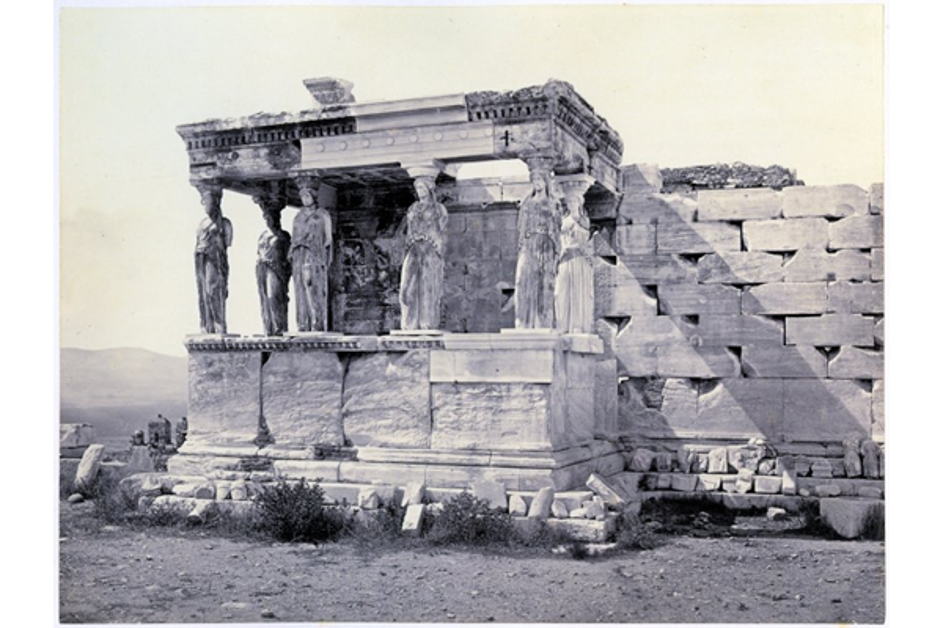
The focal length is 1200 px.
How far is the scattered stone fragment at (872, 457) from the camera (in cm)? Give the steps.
Edge pixels: (870, 439), (872, 478)
Physical size ≈ 37.6 cm
Size in the image = sqrt((872 - 870)^2 + (478 - 439)^2) = 39 px
Depth = focal length * physical size / size in the image = 1200 * 37.6 / 39 = 1156.9 cm
